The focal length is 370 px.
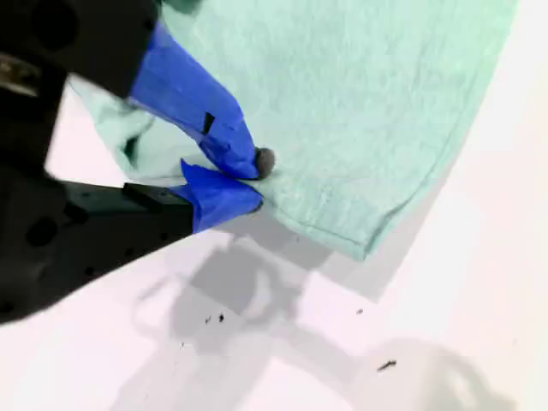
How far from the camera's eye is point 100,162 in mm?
219

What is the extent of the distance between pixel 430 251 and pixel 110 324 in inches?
6.88

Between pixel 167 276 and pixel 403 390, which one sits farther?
pixel 167 276

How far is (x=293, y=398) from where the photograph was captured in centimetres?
15.8

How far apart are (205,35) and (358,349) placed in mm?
175

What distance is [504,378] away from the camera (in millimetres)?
128

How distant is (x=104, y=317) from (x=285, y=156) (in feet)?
0.492

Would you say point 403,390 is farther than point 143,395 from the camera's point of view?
No

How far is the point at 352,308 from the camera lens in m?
0.153

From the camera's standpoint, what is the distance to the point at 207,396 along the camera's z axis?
17.5cm

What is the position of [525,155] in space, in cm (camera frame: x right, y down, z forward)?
(8.3, -1.7, 13.5)

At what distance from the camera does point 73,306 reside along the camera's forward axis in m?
0.222

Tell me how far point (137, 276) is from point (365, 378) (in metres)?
0.130

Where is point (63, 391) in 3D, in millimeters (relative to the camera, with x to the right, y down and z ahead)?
(-130, 121, 215)

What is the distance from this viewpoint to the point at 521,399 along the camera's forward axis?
125mm

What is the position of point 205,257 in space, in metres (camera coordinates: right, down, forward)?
(-0.045, 0.033, 0.187)

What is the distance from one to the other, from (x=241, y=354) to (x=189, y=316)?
0.113 feet

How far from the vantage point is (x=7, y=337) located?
243 millimetres

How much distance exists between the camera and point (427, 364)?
13.9 centimetres

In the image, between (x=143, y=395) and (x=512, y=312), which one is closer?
(x=512, y=312)

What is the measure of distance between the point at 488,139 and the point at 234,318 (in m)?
0.138
